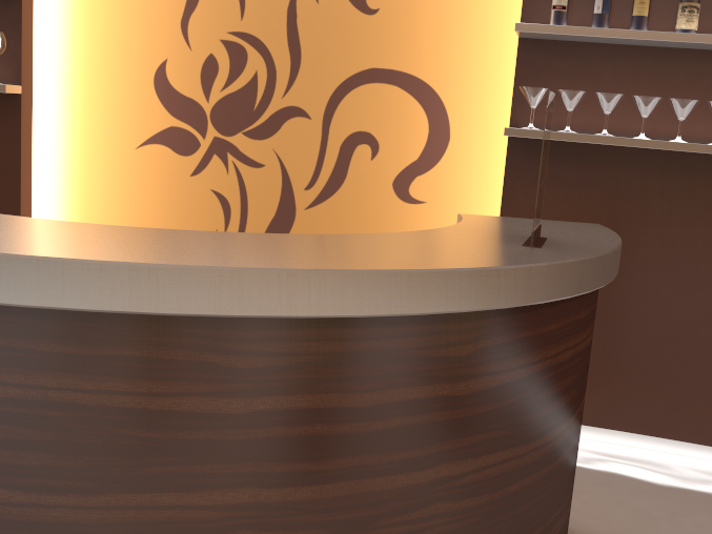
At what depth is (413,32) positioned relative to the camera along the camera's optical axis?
484 centimetres

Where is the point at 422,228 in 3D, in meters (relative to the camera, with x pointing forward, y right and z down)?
(5.00, 0.36, -0.20)

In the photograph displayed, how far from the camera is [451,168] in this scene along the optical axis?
493cm

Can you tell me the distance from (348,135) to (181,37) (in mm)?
1007

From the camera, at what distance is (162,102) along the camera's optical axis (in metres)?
5.03

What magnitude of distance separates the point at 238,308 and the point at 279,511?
1.55 ft

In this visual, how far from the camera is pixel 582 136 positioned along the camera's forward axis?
3.82 metres

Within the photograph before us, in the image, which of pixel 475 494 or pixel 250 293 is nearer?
pixel 250 293

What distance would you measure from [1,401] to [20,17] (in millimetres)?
2845

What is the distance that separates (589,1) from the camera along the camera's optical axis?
397 centimetres

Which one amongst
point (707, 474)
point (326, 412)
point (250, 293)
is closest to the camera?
point (250, 293)

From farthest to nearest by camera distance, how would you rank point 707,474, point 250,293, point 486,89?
1. point 486,89
2. point 707,474
3. point 250,293

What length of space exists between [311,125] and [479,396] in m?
3.00

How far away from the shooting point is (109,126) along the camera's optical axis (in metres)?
5.07

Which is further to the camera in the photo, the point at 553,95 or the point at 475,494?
the point at 553,95

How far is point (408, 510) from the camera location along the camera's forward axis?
213 centimetres

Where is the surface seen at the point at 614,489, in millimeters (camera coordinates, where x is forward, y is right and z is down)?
(3737, 1056, 908)

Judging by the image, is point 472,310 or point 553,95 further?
point 553,95

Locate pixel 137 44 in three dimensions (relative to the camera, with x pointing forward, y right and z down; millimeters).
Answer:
(4994, -1145, -1165)

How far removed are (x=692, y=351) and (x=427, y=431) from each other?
231 centimetres

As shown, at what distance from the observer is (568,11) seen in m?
3.87

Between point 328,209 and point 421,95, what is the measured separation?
2.55 feet

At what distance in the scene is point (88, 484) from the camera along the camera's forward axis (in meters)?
1.90
